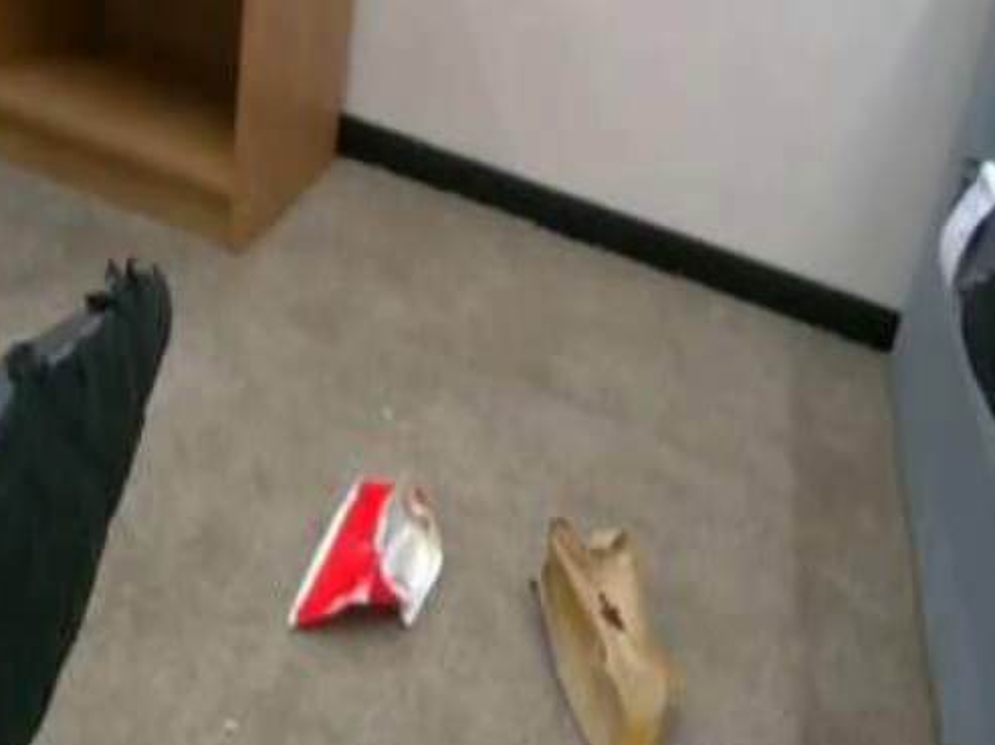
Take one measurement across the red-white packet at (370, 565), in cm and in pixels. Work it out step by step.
True size ≈ 10.0 cm
Endpoints: (319, 541), (431, 594)
Size in the image = √((431 - 319)² + (594 - 541)²) = 124 px
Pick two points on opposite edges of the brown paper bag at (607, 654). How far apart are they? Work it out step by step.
True size ≈ 8.4 cm
Endpoints: (556, 670), (659, 639)
Size in the image = √((659 - 556)² + (670 - 639)²) = 108 px
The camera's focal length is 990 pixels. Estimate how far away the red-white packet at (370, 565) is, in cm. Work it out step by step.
Depth = focal length · true size / size in the image = 990 · 10.0 / 124 = 79.8 cm
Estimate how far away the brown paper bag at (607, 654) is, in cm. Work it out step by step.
Depth = focal length · true size / size in the image = 990 · 8.4 / 108 = 77.0 cm
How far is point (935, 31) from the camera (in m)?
1.235
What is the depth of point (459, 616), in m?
0.830
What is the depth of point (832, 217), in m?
1.332
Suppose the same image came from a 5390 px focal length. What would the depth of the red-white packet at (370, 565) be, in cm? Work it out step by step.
Depth = focal length · true size / size in the image = 5390 · 10.0 / 124 = 434.7 cm
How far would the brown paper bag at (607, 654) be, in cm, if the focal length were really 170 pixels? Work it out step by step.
Depth = focal length · true size / size in the image = 170 · 8.4 / 108 = 13.2 cm
